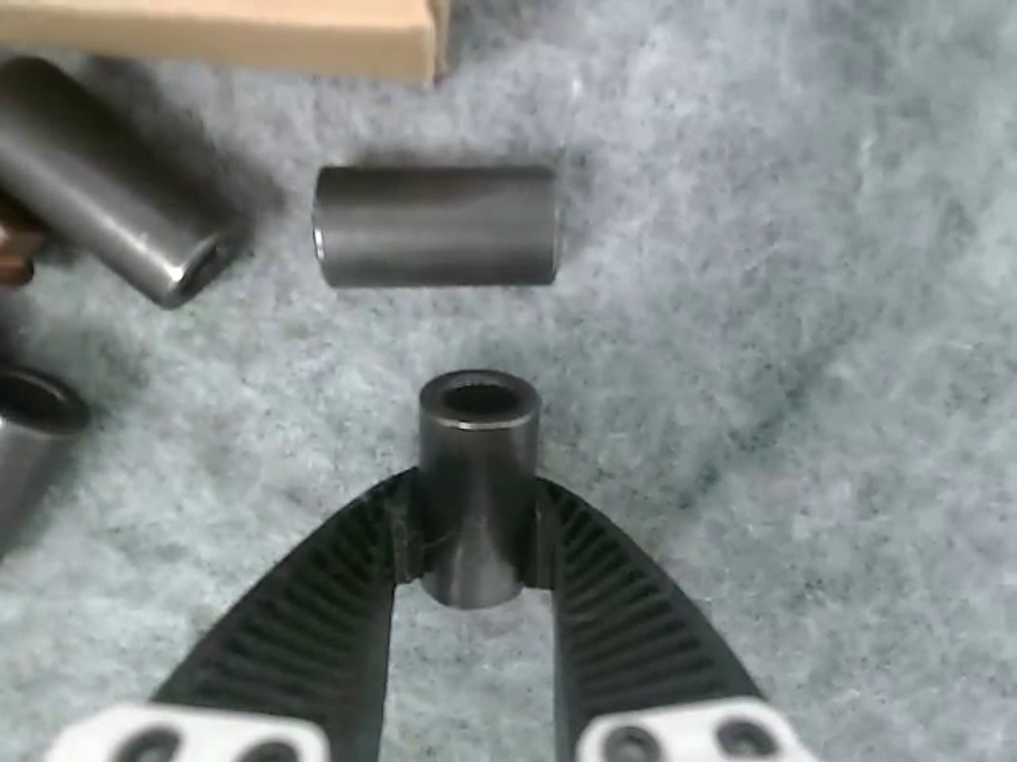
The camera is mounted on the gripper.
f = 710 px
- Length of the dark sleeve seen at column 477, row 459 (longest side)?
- 3.8 centimeters.
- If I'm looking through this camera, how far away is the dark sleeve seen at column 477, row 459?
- 10.3 centimeters.
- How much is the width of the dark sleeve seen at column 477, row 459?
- 1.7 centimeters.
